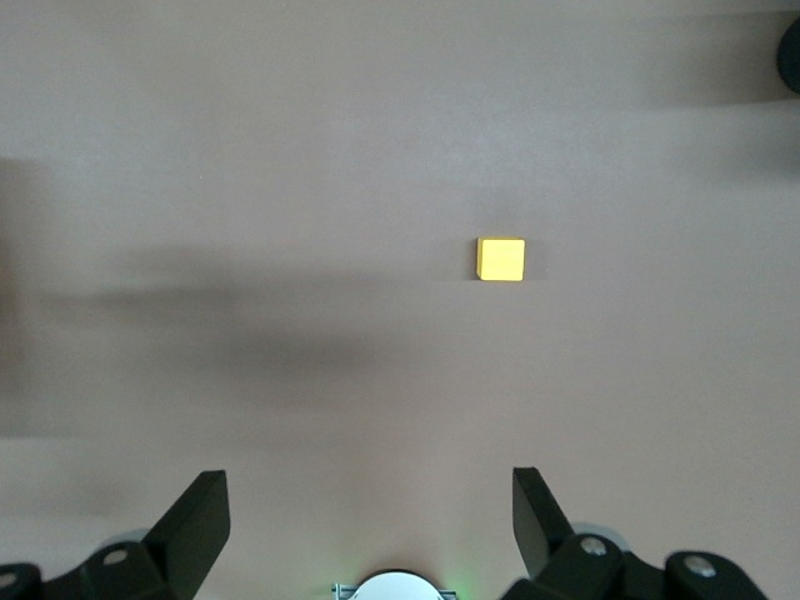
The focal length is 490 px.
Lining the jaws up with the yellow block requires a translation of 0.132 m to the right and 0.066 m up.
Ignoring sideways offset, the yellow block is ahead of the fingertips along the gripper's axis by 0.423 m.
